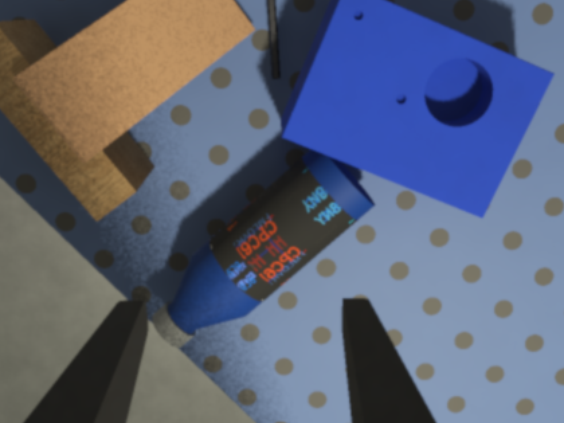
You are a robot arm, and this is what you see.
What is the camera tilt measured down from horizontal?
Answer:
73°
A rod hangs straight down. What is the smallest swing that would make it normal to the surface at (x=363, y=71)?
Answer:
0°
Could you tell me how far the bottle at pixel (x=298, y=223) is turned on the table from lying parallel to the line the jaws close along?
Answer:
42°
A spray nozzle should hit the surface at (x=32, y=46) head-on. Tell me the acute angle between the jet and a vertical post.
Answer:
90°
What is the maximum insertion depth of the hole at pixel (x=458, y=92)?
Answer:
0.023 m
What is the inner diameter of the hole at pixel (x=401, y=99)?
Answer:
0.006 m
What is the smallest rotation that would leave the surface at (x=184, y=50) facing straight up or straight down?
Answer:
32°
